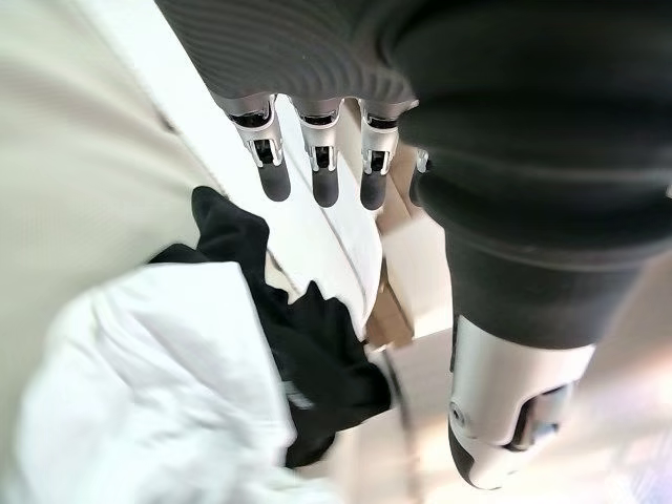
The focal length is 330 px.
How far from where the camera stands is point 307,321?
0.338 metres

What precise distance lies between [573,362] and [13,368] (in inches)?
10.83

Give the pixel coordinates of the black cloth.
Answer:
(315, 356)

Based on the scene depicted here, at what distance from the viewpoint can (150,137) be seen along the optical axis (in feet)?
1.174

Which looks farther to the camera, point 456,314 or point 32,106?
point 32,106

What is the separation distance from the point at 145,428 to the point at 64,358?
67 millimetres

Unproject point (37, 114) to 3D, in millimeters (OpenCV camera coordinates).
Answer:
(-239, -122, 248)

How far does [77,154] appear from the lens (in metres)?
0.269

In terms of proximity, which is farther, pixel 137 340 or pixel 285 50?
pixel 137 340

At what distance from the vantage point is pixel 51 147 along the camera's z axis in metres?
0.251

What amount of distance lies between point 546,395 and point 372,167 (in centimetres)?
12.2

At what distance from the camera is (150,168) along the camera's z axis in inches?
13.34

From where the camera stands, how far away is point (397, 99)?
0.267 feet

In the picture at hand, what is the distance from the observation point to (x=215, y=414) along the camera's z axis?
0.251 metres

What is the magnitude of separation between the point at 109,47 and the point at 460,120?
0.467 metres

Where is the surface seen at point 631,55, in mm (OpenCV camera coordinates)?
(33, -25, 38)

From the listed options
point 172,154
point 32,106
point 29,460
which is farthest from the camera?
point 172,154

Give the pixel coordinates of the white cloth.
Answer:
(147, 389)

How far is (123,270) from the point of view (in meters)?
0.270
